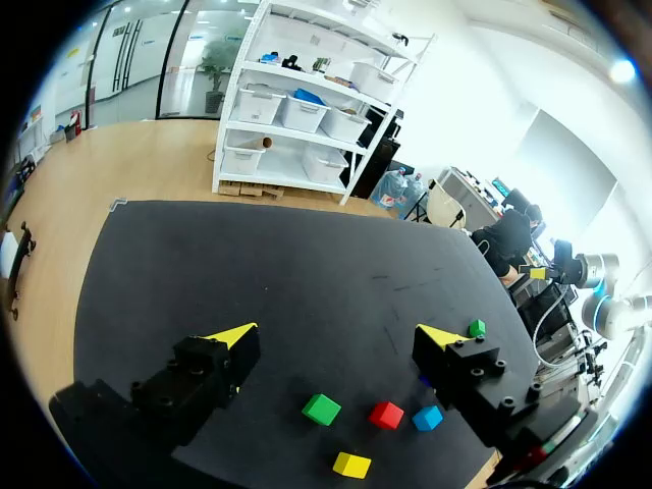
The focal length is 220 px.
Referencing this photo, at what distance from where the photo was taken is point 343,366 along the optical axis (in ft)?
0.88

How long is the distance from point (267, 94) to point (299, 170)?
766 millimetres

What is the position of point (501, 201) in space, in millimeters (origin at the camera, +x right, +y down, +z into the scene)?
(2356, -679, 2324)

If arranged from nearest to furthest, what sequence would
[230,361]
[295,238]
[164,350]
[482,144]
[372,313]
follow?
[230,361] < [164,350] < [372,313] < [295,238] < [482,144]

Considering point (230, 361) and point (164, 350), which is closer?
point (230, 361)

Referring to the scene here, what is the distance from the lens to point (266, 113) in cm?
111.0

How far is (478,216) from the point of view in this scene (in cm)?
282.0

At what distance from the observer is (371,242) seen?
48.0 cm

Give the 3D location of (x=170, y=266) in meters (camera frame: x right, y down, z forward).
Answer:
(-0.243, 0.026, 0.247)

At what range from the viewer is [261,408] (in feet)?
0.61

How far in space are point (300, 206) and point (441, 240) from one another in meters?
1.26

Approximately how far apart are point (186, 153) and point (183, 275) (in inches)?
82.08

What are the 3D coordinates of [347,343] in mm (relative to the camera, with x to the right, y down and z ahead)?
(18, 139, 294)

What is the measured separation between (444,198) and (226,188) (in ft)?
5.62

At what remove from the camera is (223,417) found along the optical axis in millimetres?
160

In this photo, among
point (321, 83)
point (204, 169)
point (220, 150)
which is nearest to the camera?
point (321, 83)

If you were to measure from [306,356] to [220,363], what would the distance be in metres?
0.22

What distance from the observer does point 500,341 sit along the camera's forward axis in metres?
0.44

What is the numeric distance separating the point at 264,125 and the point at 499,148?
3679 mm

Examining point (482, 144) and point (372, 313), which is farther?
point (482, 144)

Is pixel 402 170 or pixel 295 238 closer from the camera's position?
pixel 295 238

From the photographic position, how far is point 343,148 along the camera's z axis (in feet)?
4.88

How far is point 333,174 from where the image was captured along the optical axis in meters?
1.72
